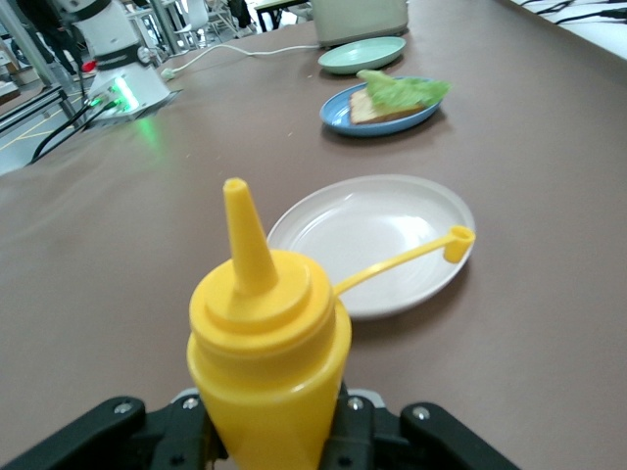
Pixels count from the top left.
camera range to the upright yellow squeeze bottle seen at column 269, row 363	4 inches
